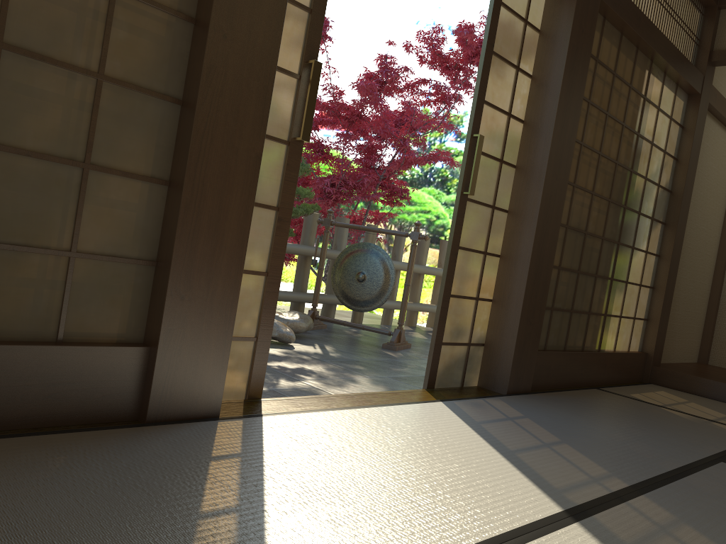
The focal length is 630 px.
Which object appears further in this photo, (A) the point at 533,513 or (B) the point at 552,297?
(B) the point at 552,297

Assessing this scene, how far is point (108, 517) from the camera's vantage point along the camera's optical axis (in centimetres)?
126

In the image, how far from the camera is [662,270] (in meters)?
4.82

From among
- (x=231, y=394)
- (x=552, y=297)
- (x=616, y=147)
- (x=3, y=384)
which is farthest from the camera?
(x=616, y=147)

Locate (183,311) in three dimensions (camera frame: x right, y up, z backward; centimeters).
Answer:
(-55, -12, -193)

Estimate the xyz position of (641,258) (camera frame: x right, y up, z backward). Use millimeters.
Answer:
(2050, 96, -4620)

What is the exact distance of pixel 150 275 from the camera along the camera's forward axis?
1936 millimetres

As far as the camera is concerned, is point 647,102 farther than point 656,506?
Yes

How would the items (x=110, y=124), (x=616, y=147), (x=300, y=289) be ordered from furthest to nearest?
(x=300, y=289) → (x=616, y=147) → (x=110, y=124)

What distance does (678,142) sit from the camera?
15.7 feet

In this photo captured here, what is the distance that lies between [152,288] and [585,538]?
1.41m

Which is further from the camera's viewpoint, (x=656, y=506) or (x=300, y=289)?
(x=300, y=289)

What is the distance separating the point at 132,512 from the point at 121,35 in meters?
1.27

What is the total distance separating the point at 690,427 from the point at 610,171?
1659 millimetres

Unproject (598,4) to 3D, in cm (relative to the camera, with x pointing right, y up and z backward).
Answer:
(129, 147, -345)

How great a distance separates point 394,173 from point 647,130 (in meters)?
3.25

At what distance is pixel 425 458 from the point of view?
1994mm

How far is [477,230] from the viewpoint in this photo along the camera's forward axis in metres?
3.30

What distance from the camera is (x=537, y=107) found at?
11.1 ft

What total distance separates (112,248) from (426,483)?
3.71ft

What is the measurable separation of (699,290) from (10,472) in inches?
222

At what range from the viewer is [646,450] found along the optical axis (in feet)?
8.52

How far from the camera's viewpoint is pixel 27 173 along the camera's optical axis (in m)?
1.65
